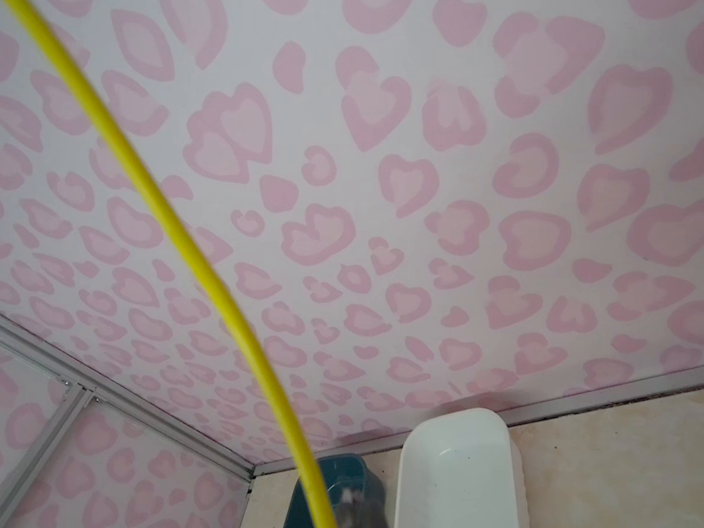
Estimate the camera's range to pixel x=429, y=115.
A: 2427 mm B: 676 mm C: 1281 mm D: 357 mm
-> D: 357 mm
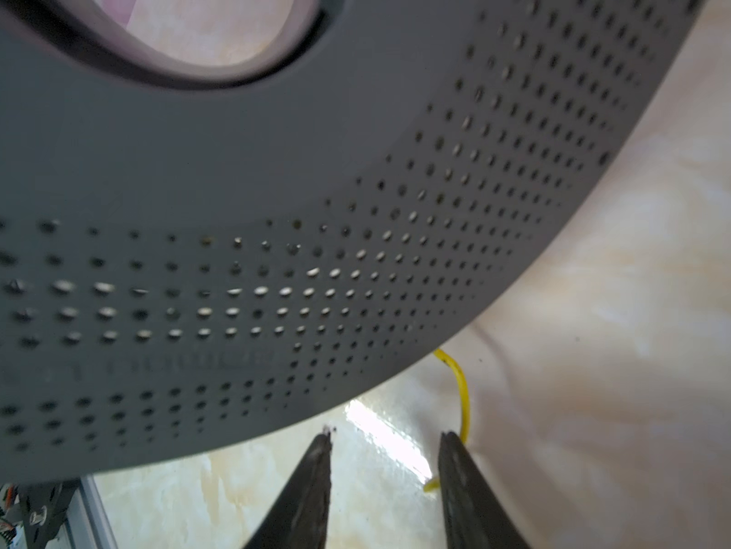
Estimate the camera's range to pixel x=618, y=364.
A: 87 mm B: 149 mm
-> A: 87 mm
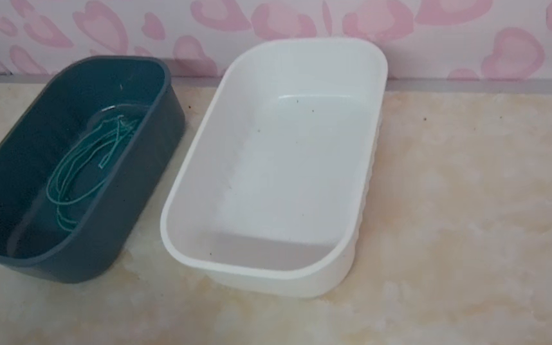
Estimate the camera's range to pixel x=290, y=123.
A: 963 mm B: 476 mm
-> B: 476 mm
